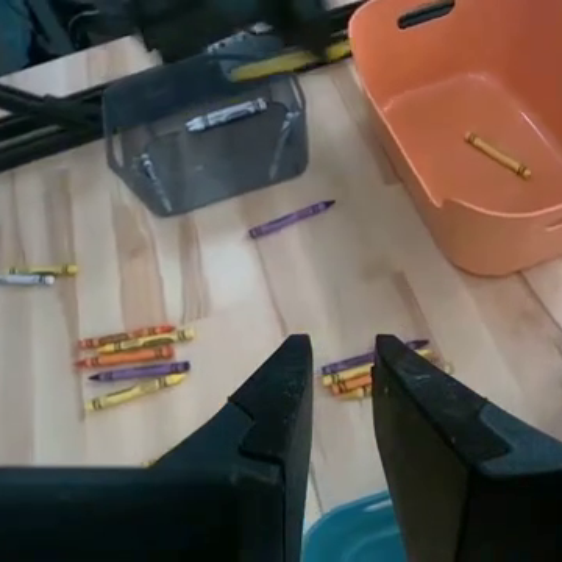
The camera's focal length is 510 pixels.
Image vertical correction to aim the fingers at the yellow crayon located at <147, 387>:
Down
the teal bin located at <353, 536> ahead of fingertips along the tool axis:
16.6 centimetres
end effector centering move for the teal bin:
Right by 2.4 centimetres, down by 23.0 centimetres
the orange-red crayon located at <92, 342> fingertip range:
41.5 centimetres
sideways alignment to the yellow crayon located at <147, 387>:
Left by 14.5 centimetres
axial distance tip to the yellow crayon located at <147, 387>:
28.1 centimetres
